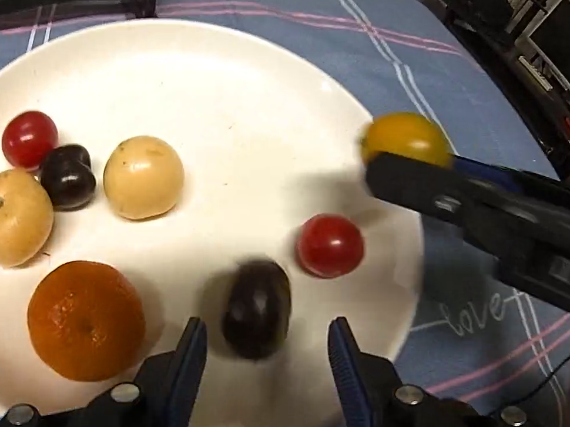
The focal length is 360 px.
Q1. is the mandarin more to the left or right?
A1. left

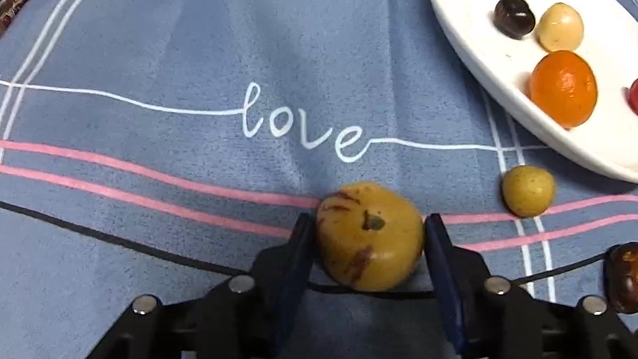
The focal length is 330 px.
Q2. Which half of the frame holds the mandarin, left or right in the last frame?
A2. right

